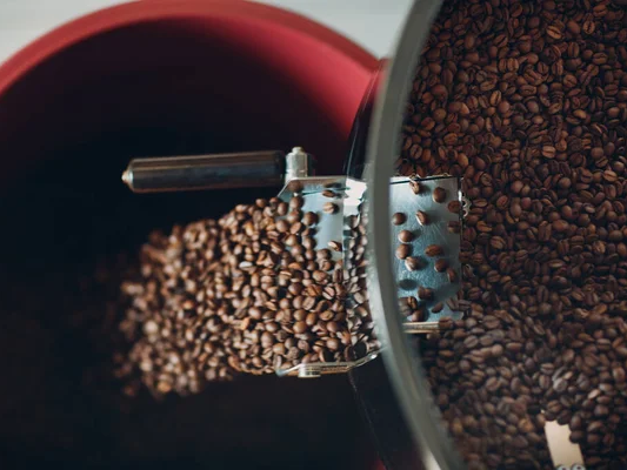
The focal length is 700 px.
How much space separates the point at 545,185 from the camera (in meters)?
0.62

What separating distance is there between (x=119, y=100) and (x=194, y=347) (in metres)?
0.31

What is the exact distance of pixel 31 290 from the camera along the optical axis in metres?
0.91

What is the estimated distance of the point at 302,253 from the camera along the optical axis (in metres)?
0.69

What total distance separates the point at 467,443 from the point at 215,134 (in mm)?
510

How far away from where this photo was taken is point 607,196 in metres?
0.61

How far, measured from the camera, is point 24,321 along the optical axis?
0.89m

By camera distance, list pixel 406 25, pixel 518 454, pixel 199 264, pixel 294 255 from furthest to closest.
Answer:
pixel 199 264 > pixel 294 255 > pixel 518 454 > pixel 406 25

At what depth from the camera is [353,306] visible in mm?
606

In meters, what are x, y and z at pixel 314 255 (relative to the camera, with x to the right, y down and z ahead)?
(0.00, 0.02, 0.68)

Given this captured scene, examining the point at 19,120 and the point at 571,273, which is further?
the point at 19,120

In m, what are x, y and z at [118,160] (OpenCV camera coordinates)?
(-0.25, -0.10, 0.91)

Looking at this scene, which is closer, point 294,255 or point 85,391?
point 294,255

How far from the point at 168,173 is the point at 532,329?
0.36 m

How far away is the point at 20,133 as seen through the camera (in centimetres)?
75

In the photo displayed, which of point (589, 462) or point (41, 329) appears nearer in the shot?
point (589, 462)

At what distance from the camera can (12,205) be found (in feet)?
2.73

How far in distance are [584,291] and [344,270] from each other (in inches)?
8.1

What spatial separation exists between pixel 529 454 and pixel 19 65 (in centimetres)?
57

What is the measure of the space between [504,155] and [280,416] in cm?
48

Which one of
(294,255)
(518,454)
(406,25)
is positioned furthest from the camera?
(294,255)

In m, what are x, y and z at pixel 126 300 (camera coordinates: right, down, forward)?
(-0.25, 0.09, 0.94)

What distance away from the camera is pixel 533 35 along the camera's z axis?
62cm
